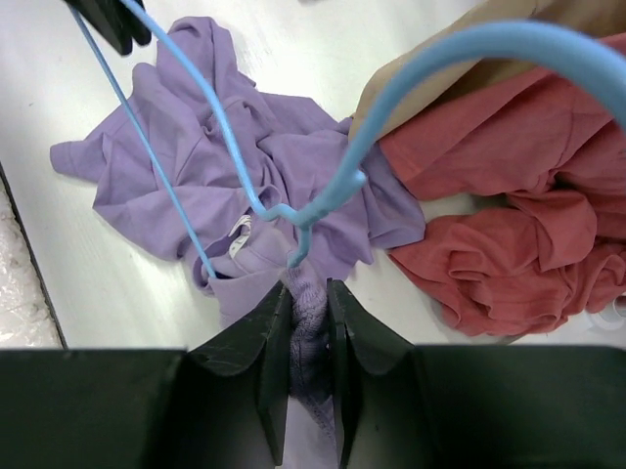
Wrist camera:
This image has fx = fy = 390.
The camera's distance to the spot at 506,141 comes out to 11.2 inches.
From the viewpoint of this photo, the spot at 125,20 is 6.7 inches away.
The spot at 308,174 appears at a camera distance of 15.2 inches.
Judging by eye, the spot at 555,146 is 10.6 inches from the camera.
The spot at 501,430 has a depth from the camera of 1.1 inches.
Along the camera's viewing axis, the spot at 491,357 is 1.3 inches out.
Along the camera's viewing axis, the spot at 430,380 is 1.2 inches out.
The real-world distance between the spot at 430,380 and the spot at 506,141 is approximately 11.7 inches.
